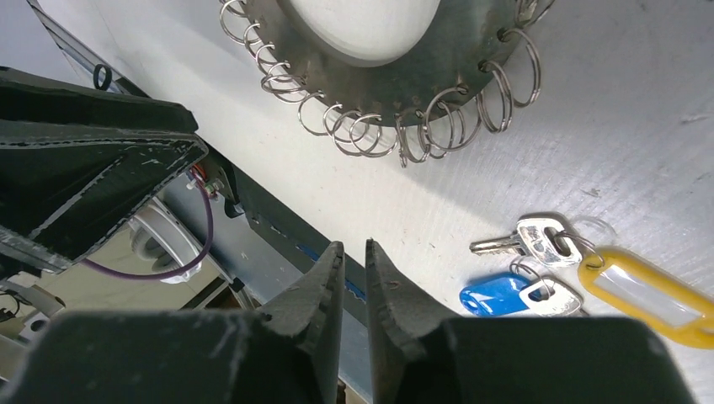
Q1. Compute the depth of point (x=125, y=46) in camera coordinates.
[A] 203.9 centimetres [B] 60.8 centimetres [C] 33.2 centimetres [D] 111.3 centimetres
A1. [C]

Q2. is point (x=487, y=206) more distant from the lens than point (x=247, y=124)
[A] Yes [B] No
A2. [B]

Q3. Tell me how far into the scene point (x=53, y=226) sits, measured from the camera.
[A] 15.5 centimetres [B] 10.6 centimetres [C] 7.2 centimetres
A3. [A]

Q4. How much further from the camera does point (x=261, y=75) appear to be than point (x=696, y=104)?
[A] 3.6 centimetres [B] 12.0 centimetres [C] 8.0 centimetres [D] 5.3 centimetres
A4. [B]

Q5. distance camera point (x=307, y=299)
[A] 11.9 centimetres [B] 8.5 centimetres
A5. [B]

